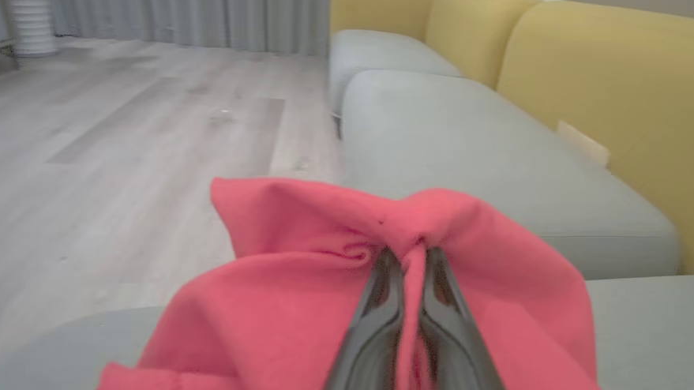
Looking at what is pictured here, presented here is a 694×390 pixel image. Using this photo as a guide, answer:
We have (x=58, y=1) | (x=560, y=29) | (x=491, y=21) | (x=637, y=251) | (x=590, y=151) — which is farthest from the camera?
(x=58, y=1)

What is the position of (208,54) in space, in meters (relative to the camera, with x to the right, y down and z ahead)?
(-1.034, -1.063, 3.199)

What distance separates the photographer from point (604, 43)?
0.924 meters

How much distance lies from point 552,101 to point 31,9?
2990 mm

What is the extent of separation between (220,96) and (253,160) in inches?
33.59

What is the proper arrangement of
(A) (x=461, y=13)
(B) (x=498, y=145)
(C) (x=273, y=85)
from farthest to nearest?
(C) (x=273, y=85) > (A) (x=461, y=13) > (B) (x=498, y=145)

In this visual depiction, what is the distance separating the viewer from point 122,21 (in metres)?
3.361

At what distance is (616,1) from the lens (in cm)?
128.1

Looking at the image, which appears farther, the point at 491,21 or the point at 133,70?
the point at 133,70

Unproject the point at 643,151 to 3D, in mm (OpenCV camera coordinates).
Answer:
(650, -101, 762)

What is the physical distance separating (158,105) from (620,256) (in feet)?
6.789

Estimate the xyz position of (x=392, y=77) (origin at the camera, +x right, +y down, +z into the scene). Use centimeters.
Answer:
(15.5, -39.5, 132.6)

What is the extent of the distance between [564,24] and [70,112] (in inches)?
78.70

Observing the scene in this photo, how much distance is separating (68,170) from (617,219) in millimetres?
1588

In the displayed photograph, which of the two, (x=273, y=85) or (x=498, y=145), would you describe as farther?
(x=273, y=85)

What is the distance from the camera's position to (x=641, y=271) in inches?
23.15

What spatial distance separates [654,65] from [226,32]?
130.72 inches

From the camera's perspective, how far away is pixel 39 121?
1.765 m

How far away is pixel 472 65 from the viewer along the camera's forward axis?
171.4 cm

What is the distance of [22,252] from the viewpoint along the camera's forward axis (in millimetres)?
1011

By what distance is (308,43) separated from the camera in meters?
3.521

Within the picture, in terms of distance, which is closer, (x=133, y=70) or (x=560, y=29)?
(x=560, y=29)

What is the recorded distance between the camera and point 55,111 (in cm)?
186.2
